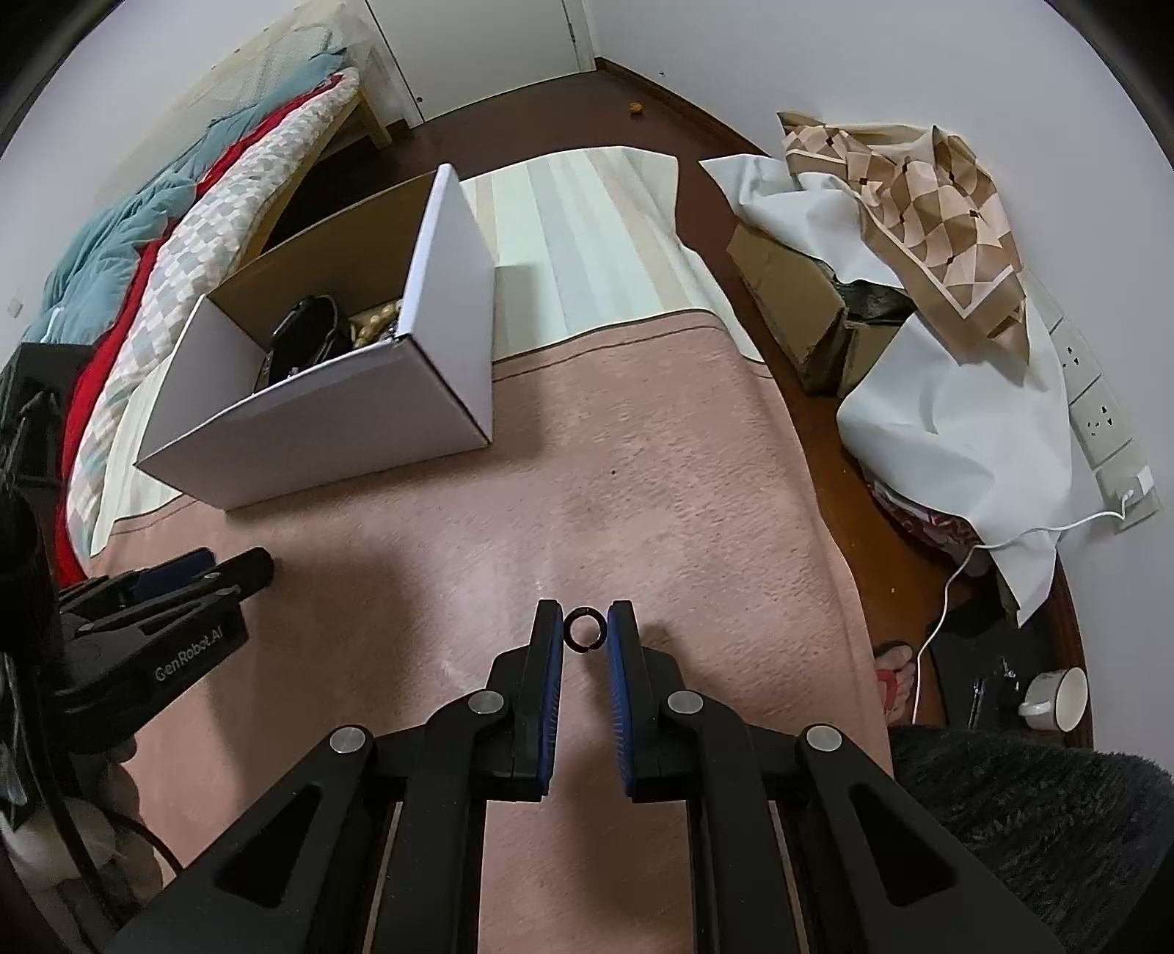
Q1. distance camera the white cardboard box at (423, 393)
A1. 5.6in

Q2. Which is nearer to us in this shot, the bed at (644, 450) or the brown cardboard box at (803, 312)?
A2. The bed

